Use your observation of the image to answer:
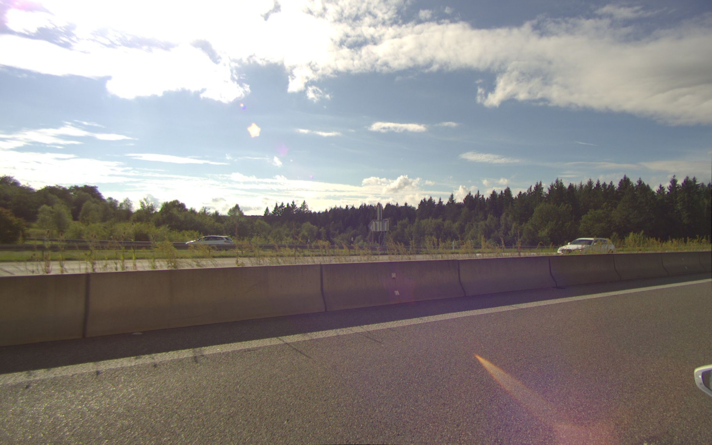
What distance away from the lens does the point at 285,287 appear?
6.40 m

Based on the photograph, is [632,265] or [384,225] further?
[384,225]

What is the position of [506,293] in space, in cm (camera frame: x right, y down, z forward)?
(342, 153, 847)

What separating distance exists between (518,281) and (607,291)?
81.0 inches

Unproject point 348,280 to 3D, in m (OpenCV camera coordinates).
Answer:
(-0.19, 1.03, 7.13)

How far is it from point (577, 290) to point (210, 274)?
833 centimetres

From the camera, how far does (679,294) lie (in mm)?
8772

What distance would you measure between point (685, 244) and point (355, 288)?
665 inches

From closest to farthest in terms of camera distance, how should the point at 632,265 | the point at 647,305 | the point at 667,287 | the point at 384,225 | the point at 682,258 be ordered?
the point at 647,305 → the point at 667,287 → the point at 632,265 → the point at 682,258 → the point at 384,225

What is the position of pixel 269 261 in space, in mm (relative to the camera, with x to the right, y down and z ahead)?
(-1875, 750, 7708)

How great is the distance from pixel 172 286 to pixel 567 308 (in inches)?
277

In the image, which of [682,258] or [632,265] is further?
[682,258]

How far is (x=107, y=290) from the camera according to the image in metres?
5.06

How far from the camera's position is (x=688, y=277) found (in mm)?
12069

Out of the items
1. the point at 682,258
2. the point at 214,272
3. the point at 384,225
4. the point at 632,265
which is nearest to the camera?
the point at 214,272

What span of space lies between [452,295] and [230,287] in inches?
186

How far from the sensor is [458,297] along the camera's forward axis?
795 centimetres

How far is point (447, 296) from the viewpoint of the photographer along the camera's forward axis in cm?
798

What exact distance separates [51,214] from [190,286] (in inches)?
3641

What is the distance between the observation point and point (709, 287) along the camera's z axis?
9.99 m

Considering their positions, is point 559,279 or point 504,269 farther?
point 559,279

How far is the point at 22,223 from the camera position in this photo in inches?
1182

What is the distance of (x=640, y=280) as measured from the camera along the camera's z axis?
11035 millimetres
